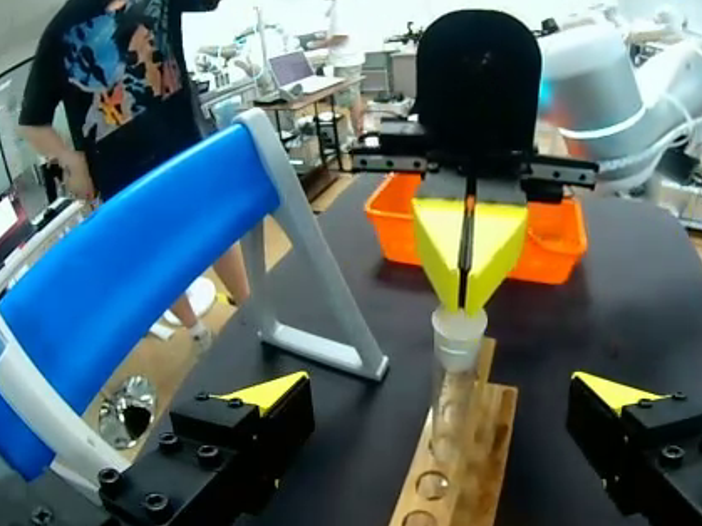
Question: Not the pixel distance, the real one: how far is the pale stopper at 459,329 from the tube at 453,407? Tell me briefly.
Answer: I get 5.8 cm.

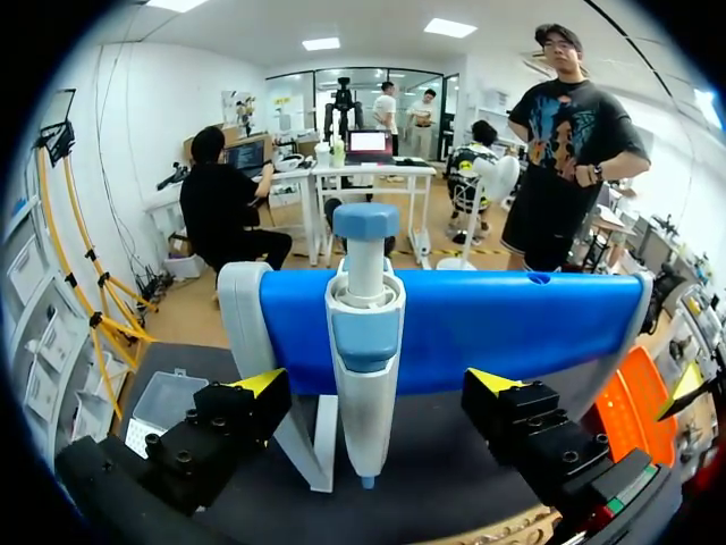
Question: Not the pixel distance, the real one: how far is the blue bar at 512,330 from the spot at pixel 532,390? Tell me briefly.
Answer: I get 4.5 cm.

